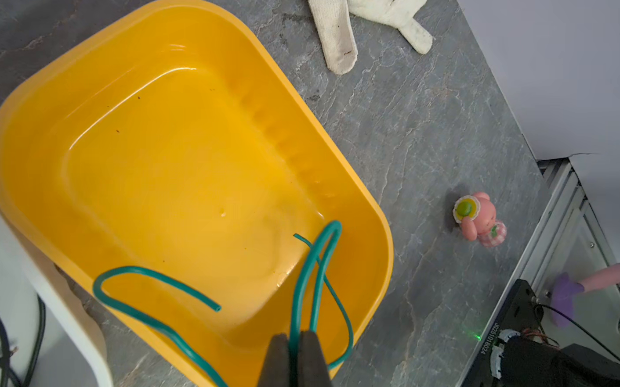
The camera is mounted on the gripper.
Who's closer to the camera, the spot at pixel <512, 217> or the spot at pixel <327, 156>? The spot at pixel <327, 156>
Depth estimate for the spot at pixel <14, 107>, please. 0.129 meters
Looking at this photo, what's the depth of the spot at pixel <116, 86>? 0.188 meters
